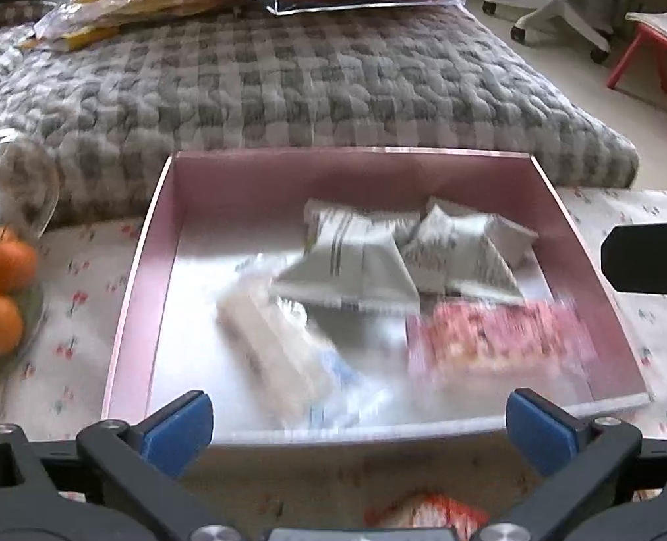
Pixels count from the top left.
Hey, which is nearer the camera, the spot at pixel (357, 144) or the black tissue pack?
This image doesn't seem to have a black tissue pack in it.
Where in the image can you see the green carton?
I don't see the green carton anywhere in the frame.
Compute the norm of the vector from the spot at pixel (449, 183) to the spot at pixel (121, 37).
It's about 33.0 cm.
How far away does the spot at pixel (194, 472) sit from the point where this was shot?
20.8 cm or so.
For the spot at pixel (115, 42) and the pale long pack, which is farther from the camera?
Farther: the spot at pixel (115, 42)
